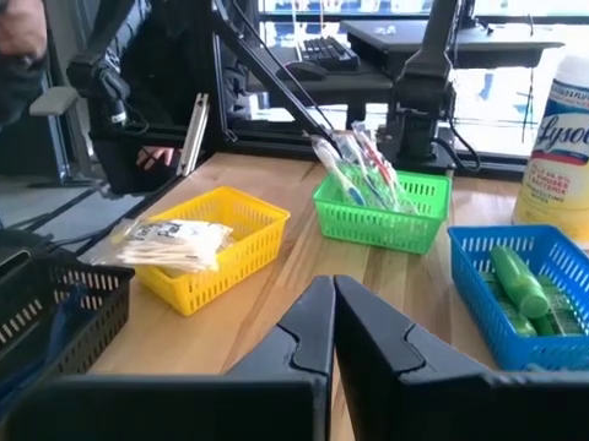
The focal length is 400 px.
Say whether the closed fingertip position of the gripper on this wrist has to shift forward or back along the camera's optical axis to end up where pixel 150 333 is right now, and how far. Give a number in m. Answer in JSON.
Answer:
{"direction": "forward", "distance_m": 0.248}

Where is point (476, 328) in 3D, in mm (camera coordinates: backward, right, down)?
(-355, 164, 98)

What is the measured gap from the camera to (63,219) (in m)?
2.130

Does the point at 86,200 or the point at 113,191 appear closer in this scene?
the point at 113,191

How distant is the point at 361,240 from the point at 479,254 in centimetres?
12.9

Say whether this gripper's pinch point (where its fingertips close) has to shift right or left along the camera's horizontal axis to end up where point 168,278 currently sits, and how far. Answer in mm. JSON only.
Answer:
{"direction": "left", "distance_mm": 119}

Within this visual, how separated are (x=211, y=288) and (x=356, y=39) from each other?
1.045m

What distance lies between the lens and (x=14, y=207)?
88.79 inches

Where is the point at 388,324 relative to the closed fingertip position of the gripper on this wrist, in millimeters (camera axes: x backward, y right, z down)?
(35, 6, 1)

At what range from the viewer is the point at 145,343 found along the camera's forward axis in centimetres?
34.7

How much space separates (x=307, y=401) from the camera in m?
0.034

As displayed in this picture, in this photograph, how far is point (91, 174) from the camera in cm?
254.4

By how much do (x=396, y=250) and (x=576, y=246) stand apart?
0.174 metres

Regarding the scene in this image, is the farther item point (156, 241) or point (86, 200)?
point (86, 200)

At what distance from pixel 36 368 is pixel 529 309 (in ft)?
1.326

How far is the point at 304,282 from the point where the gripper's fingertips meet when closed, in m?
0.312

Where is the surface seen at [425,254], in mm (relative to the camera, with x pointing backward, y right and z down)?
(-455, 150, 39)

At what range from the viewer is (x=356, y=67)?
41.22 inches

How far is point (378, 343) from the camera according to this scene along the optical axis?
0.067 meters

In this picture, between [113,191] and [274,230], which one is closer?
[274,230]

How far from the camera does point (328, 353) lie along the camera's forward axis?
6.4 cm

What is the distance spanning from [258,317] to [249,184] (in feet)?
0.973

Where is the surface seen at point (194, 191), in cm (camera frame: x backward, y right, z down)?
(-60.7, -15.2, -4.4)

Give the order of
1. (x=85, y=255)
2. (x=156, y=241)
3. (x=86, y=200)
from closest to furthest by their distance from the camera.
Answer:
(x=156, y=241) → (x=85, y=255) → (x=86, y=200)

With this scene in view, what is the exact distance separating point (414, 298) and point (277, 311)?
13.5 cm

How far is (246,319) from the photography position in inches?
14.68

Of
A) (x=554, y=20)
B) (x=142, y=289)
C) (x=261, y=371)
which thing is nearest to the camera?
(x=261, y=371)
